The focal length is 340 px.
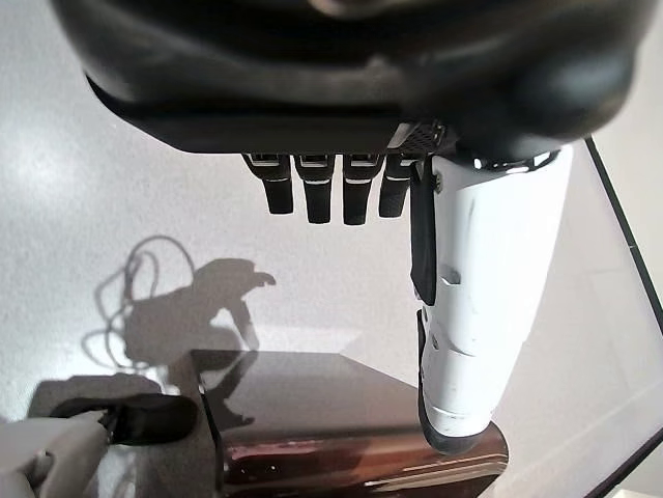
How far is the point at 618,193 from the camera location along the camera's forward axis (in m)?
1.384

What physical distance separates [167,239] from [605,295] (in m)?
1.356

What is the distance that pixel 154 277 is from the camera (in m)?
0.511

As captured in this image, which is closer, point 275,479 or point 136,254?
point 275,479

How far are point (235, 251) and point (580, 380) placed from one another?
1.023 metres

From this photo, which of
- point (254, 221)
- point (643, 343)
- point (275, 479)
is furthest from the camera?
point (643, 343)

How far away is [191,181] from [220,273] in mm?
169

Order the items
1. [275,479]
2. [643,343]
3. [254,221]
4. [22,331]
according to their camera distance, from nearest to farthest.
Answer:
[275,479] → [22,331] → [254,221] → [643,343]

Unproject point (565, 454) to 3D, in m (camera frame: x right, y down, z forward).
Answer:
(0.573, 0.536, 0.847)

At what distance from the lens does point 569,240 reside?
1.136 m

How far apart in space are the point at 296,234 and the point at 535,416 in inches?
29.48

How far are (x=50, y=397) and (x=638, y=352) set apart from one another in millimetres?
1585

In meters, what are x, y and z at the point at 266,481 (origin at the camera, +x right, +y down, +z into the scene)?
(-0.044, 0.141, 0.199)

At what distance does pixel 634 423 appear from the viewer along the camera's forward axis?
102.6 centimetres

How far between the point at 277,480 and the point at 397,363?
1.640 ft

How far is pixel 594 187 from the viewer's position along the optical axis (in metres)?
1.330

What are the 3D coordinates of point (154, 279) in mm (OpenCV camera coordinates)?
(-282, 54, 510)

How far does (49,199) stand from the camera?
0.476 m

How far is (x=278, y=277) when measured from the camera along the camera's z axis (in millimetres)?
602

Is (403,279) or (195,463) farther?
(403,279)

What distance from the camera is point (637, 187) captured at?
1344mm

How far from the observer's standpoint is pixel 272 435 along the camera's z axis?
21.7 cm

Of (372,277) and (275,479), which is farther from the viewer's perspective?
(372,277)
